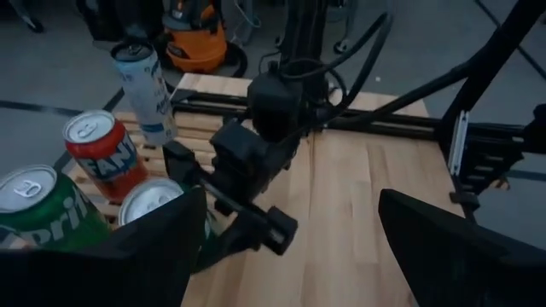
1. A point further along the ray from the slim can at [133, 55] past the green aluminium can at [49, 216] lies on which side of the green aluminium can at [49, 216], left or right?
Left.
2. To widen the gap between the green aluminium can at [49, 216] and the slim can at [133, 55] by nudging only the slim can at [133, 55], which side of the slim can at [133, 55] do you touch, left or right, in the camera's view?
Left.
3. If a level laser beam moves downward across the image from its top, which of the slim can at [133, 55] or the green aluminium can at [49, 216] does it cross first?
The slim can.
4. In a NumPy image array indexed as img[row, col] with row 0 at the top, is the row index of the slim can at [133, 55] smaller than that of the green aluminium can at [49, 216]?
Yes.
